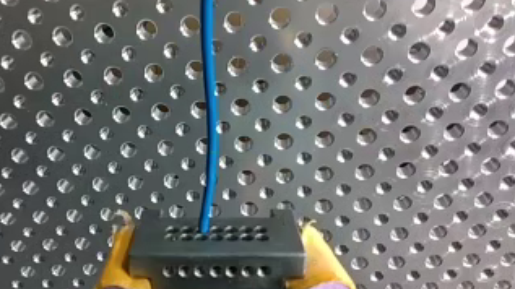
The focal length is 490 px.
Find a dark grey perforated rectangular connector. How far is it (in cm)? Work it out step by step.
Location: (238, 258)
Edges: (130, 253), (302, 251)
Span in pixels = sqrt((302 - 130)^2 + (253 - 251)^2) = 172 px
Physical span ≈ 3.9 cm
Depth = focal length * physical span / span in pixels = 490 * 3.9 / 172 = 11.1 cm
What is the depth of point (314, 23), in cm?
21.6
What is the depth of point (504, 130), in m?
0.235
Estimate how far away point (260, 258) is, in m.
0.111
